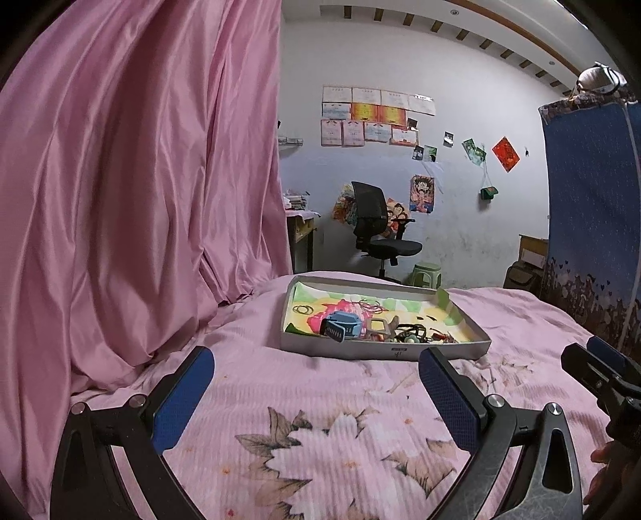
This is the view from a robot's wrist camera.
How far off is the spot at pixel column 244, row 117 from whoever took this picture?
103.9 cm.
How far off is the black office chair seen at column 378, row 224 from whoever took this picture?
192.9 cm.
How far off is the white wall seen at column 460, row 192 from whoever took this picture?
207.9 cm.
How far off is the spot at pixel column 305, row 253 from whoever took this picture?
233.5 cm.
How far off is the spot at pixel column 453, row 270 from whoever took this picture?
229.6 cm.
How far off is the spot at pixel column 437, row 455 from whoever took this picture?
14.4 cm.
